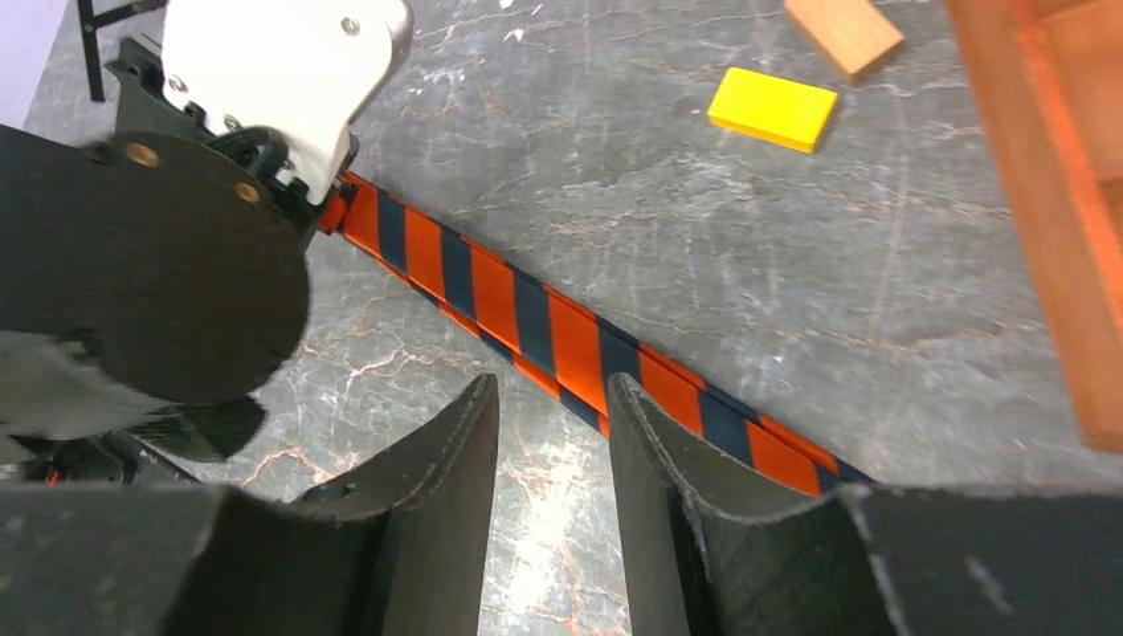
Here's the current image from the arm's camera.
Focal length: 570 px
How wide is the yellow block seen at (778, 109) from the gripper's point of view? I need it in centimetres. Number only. 2.8
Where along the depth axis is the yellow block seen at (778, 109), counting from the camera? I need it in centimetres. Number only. 25.7
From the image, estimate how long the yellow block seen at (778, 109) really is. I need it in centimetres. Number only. 5.0
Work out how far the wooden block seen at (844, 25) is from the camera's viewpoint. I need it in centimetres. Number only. 25.1
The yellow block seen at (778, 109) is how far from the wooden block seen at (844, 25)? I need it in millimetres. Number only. 45
